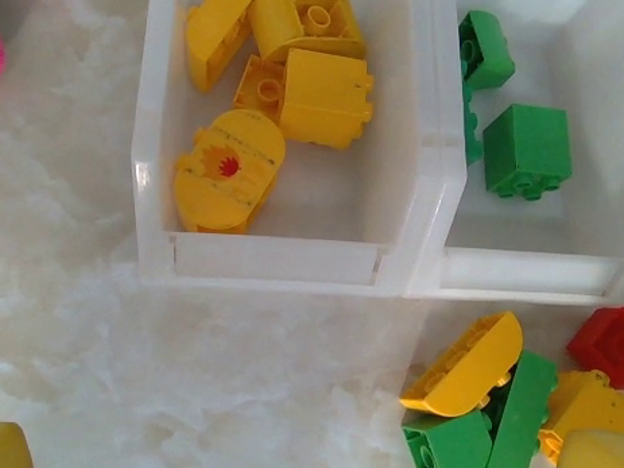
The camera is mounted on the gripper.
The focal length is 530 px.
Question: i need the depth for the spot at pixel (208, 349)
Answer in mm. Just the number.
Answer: 257

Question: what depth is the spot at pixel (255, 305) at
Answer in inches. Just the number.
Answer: 10.5

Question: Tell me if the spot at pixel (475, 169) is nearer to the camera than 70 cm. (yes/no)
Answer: Yes

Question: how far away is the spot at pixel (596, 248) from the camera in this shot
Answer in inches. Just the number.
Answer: 11.2

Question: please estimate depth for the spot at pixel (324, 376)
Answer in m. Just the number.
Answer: 0.264

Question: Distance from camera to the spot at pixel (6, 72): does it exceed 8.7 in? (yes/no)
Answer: Yes

